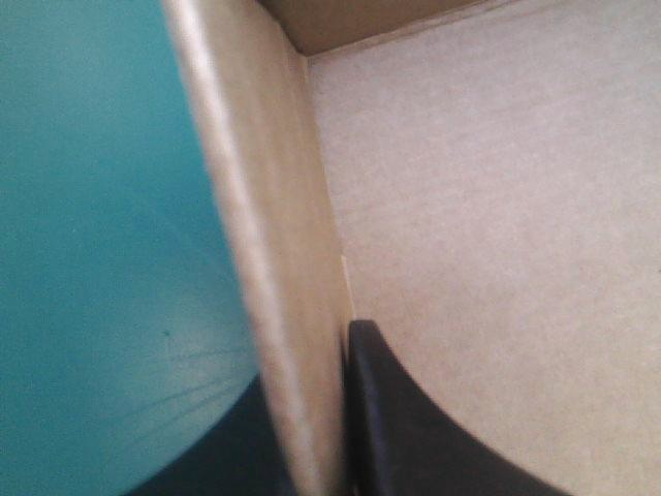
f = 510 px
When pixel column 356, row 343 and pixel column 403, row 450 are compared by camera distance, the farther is pixel column 356, row 343.
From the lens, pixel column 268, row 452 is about 0.068 m away.
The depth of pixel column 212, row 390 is 0.205 m.
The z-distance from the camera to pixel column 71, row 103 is 0.202 m.
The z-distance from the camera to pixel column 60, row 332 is 0.212 m.
